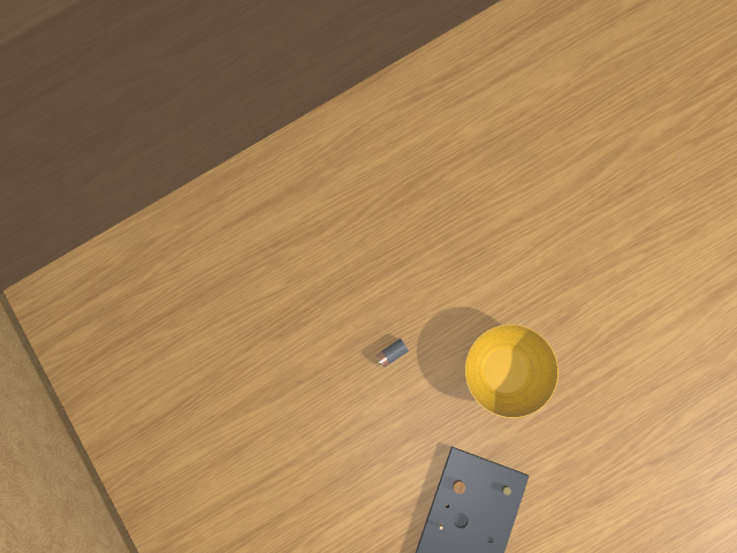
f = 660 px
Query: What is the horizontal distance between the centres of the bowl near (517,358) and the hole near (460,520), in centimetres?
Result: 25 centimetres
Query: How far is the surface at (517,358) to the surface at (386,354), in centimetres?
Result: 22 centimetres
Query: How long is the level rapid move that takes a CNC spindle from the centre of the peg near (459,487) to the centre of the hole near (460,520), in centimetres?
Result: 5 centimetres
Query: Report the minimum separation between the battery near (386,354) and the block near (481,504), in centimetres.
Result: 17 centimetres
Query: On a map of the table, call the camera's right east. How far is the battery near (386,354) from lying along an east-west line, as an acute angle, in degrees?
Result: 34 degrees
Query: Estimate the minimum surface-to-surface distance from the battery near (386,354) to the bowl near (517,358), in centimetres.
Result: 10 centimetres
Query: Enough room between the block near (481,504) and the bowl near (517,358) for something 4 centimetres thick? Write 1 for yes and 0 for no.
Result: 1
